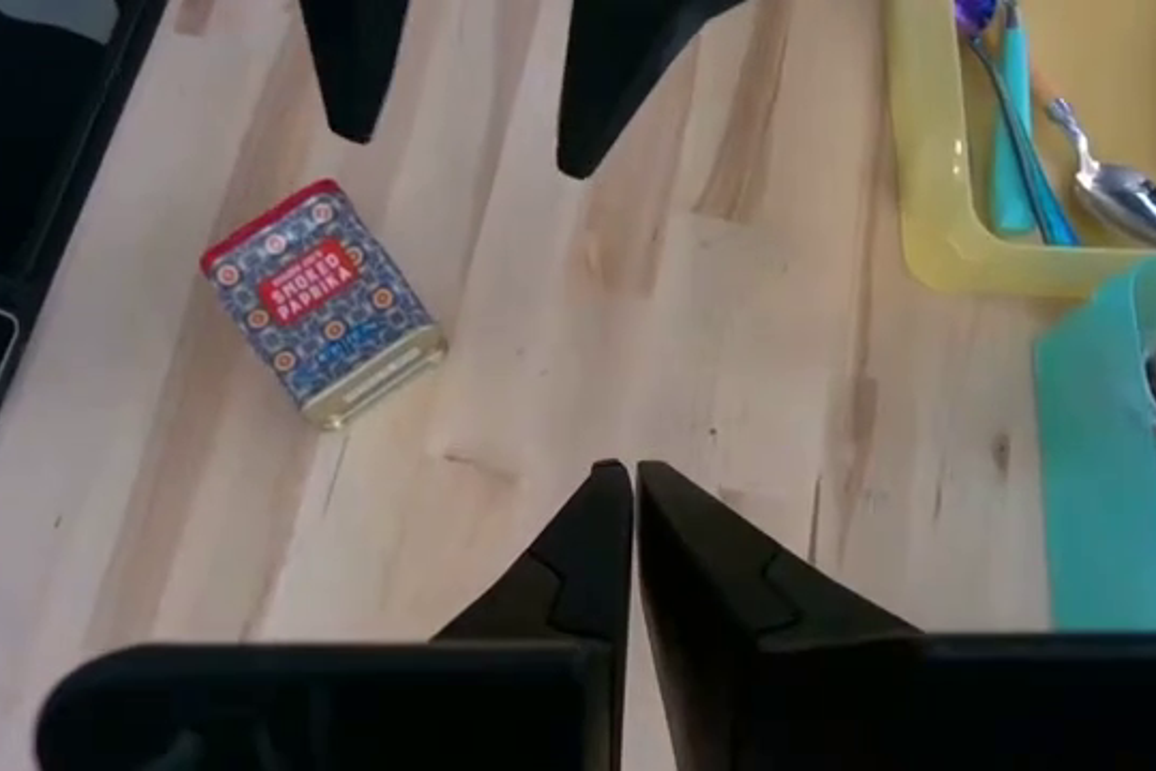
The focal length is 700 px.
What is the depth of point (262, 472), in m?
0.30
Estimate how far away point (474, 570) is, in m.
0.30
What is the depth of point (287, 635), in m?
0.29
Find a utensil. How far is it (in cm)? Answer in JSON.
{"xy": [1129, 202], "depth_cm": 33.1}
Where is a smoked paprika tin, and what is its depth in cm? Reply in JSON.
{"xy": [320, 300], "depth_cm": 27.9}
